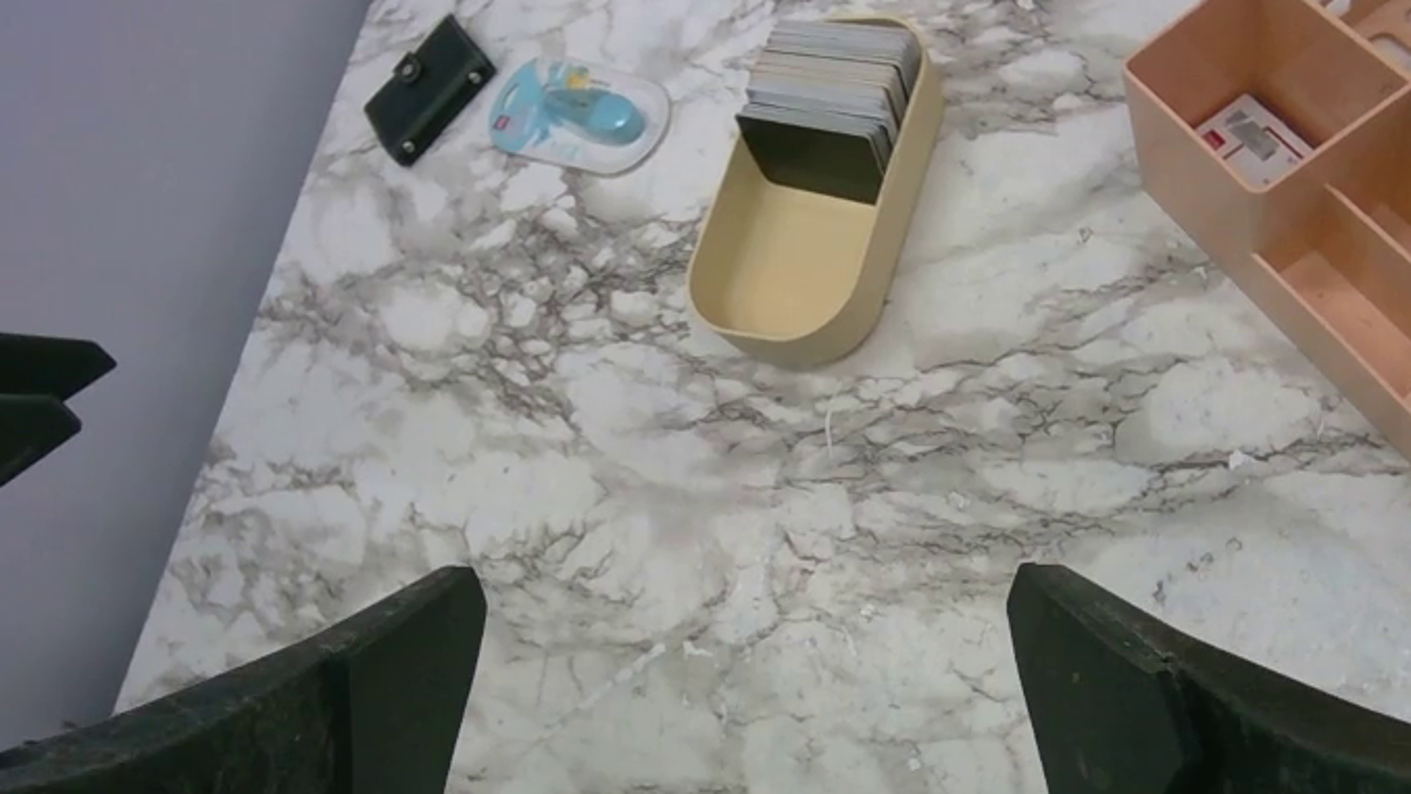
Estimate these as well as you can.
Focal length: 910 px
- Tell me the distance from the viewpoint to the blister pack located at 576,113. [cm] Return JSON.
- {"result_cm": 59.6}
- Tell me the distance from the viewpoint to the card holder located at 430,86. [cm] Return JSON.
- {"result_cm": 68.5}
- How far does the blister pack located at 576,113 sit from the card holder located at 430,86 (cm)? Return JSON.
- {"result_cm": 16.9}
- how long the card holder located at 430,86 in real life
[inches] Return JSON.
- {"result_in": 4.2}
